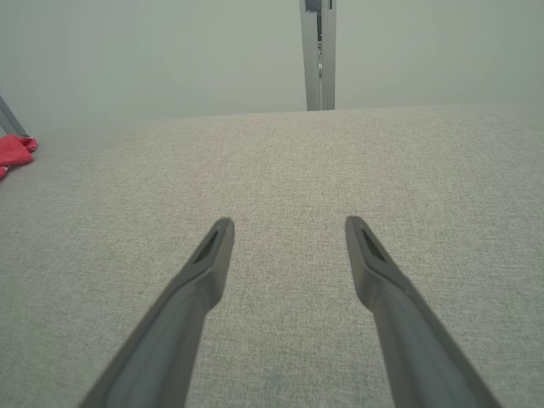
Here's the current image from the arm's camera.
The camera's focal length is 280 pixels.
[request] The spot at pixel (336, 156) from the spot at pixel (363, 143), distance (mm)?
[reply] The distance is about 43 millimetres.
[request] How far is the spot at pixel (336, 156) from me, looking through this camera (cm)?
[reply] Somewhere near 31.1 centimetres.
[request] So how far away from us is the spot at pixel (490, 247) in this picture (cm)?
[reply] It's 20.1 centimetres away.
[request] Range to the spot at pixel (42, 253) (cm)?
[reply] I'd say 26.3 centimetres.
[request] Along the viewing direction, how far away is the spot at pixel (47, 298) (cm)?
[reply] About 22.6 centimetres.
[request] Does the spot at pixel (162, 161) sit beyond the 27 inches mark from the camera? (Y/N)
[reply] N.
